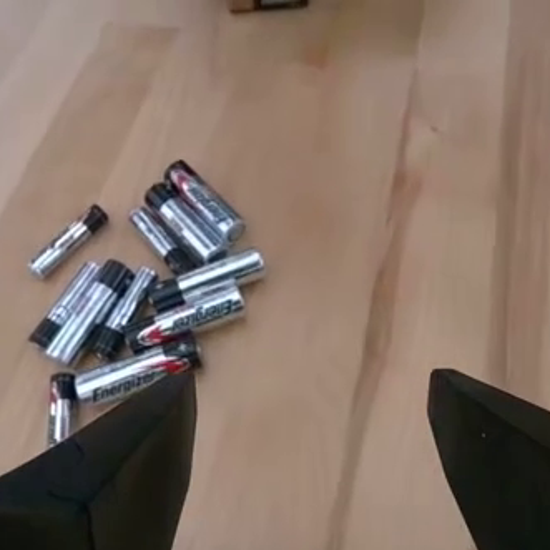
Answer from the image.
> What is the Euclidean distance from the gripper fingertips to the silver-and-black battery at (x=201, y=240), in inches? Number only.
5.6
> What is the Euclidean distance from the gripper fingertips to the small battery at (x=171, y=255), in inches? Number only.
5.7
